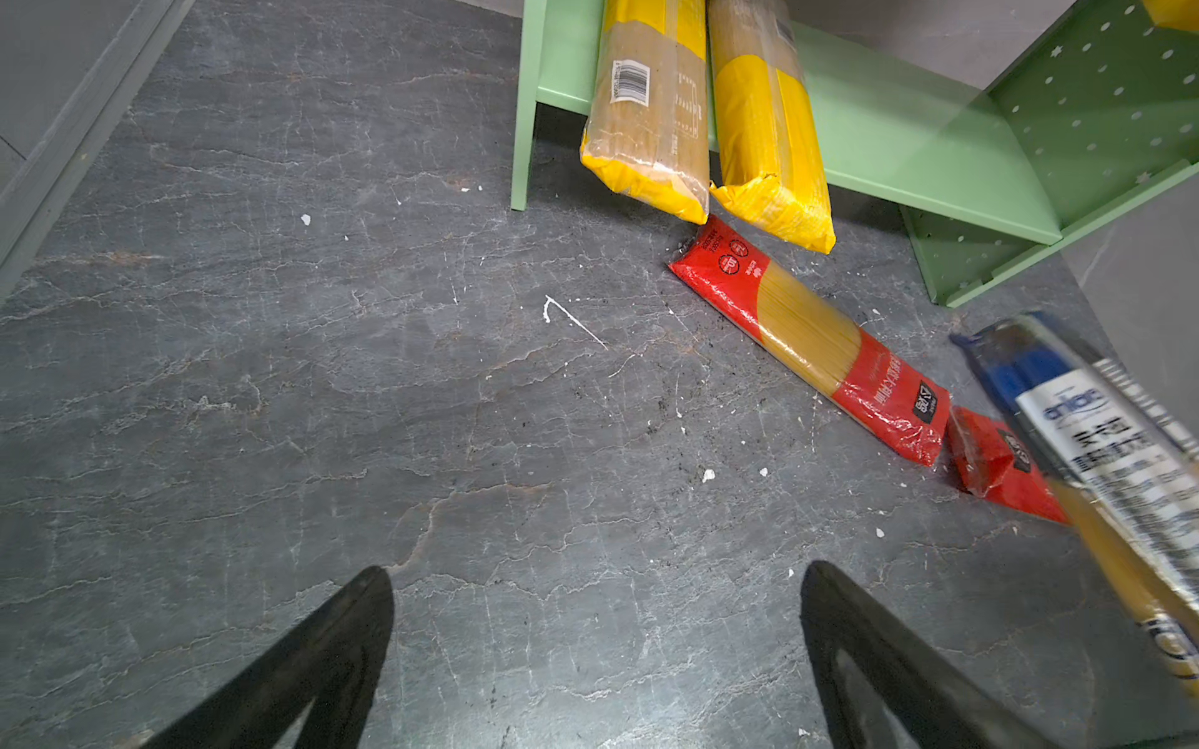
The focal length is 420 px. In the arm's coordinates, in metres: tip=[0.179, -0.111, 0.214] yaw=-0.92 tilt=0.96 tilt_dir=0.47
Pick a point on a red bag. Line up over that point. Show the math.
Red bag: at (1001, 474)
Where the gripper would land: (518, 589)
Gap right in the picture ~ 0.405 m
Gap up in the picture ~ 0.076 m
Picture right, in the arm's axes = (cos(yaw), sin(yaw)) = (cos(-0.92), sin(-0.92)) = (0.606, -0.796)
Picture up, in the arm's axes = (-sin(yaw), cos(yaw)) = (0.796, 0.606)
Move = gap right * picture right + gap up * picture up = 0.405 * (0.606, -0.796) + 0.076 * (0.796, 0.606) = (0.306, -0.276) m
Target = tip + move = (0.179, -0.111) + (0.306, -0.276) = (0.485, -0.387) m
Length of the move = sqrt(0.306**2 + (-0.276)**2) = 0.412 m
Lined up to begin with (within 0.02 m)? 0.412 >= 0.02, so no
